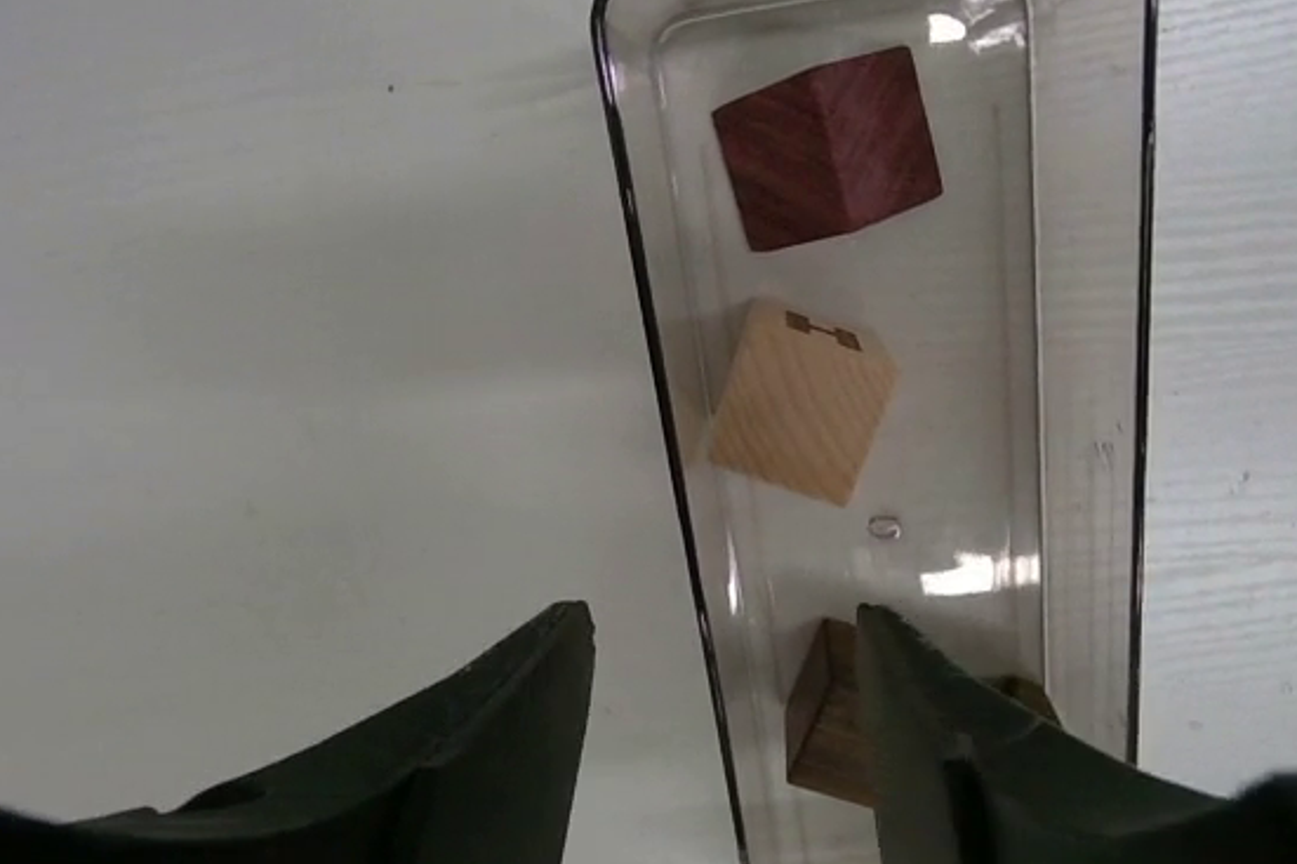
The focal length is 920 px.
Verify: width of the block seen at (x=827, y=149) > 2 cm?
yes
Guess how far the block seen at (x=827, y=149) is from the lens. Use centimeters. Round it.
17 cm, roughly.
